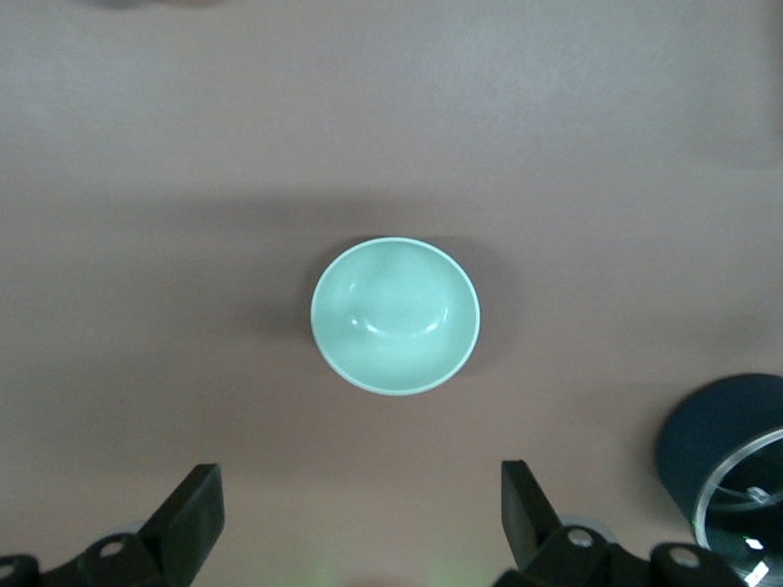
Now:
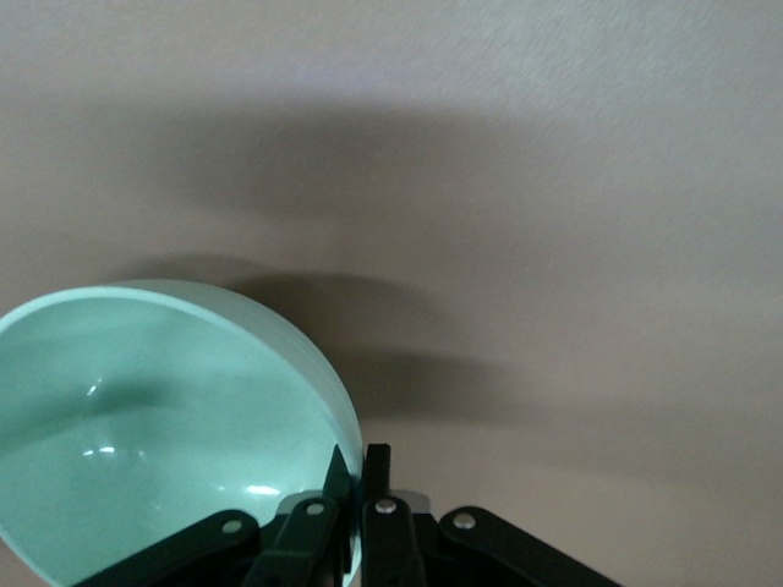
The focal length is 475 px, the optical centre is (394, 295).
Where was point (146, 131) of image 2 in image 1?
[363, 192]
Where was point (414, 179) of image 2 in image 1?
[476, 196]
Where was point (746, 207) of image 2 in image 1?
[612, 189]
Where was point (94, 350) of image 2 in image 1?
[346, 288]
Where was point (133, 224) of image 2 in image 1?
[356, 232]
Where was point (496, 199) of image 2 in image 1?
[511, 200]
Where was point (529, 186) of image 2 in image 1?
[524, 193]
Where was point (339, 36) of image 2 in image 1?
[442, 146]
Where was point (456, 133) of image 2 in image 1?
[492, 176]
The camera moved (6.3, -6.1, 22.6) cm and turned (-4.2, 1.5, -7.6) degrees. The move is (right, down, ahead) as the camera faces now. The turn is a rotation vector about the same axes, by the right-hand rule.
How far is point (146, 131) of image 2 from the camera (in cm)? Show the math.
Same point in image 1: (363, 192)
Lens distortion: small
Without the rotation = (363, 192) rotated by (4.2, -1.5, 7.6) degrees = (366, 151)
Shift in x = 366 - 146 = 220 px
Pixels from centre = 366 - 394 = -28 px
Depth = (focal length * move right - pixels from centre * move ahead) / shift = (475 * 6.3 - (-28) * 22.6) / 220 = (2992.5 - (-632.8)) / 220 = 3625.3 / 220 = 16.5 cm
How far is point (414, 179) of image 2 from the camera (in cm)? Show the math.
Same point in image 1: (476, 196)
Lens distortion: small
Without the rotation = (476, 196) rotated by (4.2, -1.5, 7.6) degrees = (479, 171)
Shift in x = 479 - 414 = 65 px
Pixels from centre = 479 - 394 = 85 px
Depth = (focal length * move right - pixels from centre * move ahead) / shift = (475 * 6.3 - 85 * 22.6) / 65 = (2992.5 - 1921) / 65 = 1071.5 / 65 = 16.5 cm
